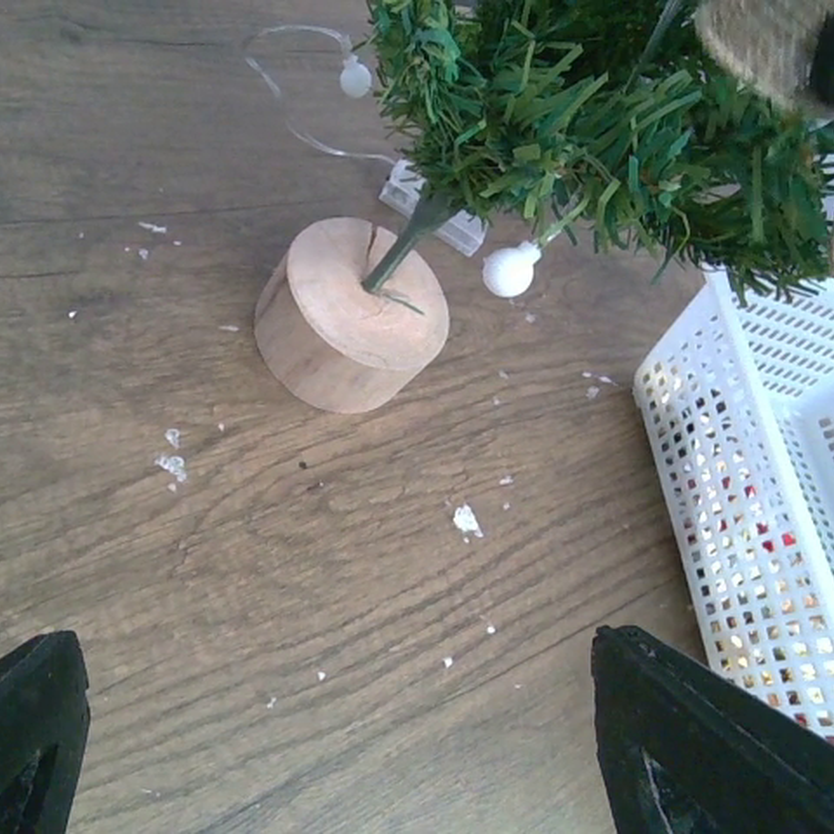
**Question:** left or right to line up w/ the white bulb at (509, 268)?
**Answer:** right

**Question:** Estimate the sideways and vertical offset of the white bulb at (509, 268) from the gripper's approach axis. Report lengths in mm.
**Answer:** right: 54 mm and up: 26 mm

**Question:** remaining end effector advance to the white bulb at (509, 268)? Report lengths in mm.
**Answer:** 140 mm

